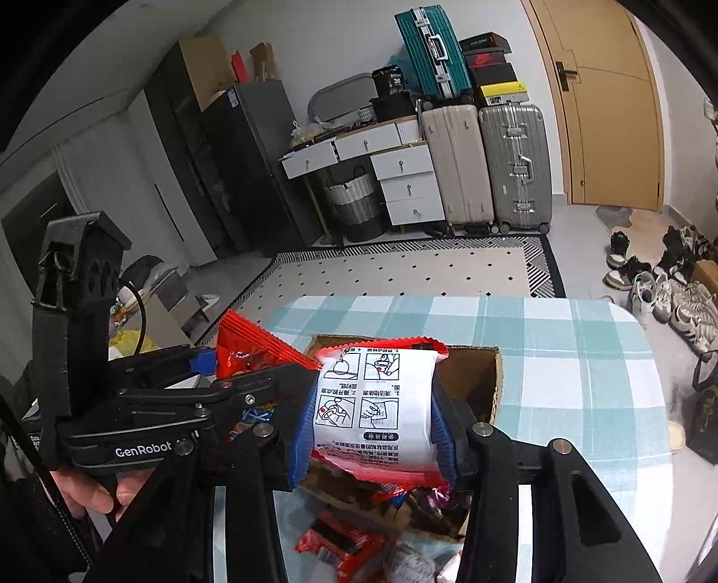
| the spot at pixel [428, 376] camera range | 9.8 cm |
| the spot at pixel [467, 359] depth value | 21.3 cm |
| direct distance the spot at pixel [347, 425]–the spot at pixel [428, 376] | 3.5 cm |
